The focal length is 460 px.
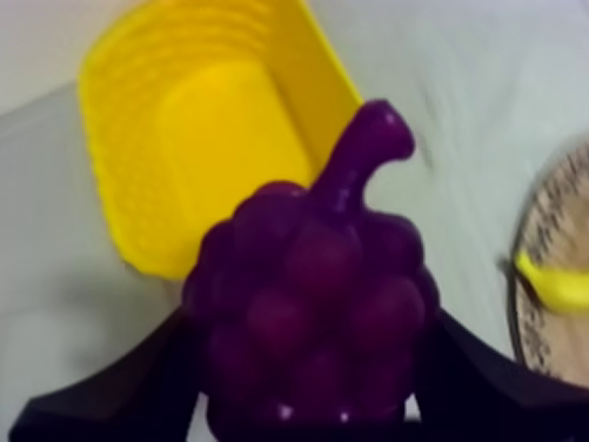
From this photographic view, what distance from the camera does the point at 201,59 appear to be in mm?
422

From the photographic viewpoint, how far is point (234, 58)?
430mm

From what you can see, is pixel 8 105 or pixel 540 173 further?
pixel 8 105

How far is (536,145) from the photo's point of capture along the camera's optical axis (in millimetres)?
389

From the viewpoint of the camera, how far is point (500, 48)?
0.417 m

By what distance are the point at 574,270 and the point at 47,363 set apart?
1.668ft

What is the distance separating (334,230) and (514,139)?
36.3 cm

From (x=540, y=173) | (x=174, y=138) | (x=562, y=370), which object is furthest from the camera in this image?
(x=174, y=138)

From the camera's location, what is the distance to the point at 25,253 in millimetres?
422

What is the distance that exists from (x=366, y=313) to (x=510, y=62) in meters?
0.419

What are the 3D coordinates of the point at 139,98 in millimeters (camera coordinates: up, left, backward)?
(116, 146, -402)

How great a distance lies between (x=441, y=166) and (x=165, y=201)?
0.820ft

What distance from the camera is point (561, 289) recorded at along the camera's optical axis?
1.048ft

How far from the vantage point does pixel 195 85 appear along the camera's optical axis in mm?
437

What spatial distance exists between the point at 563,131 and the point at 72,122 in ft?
1.701

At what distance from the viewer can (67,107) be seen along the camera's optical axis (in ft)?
1.507

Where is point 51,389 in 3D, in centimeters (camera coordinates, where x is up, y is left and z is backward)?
(-16.7, 24.1, -38.2)

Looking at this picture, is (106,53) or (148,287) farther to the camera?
(148,287)

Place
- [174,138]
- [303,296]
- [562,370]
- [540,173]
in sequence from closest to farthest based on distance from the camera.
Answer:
[303,296] < [562,370] < [540,173] < [174,138]

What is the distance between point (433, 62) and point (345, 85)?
0.567ft

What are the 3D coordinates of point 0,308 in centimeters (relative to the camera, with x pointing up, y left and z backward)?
(-9.4, 31.7, -41.0)

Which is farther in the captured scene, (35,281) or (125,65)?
(35,281)

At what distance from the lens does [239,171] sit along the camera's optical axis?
0.412m
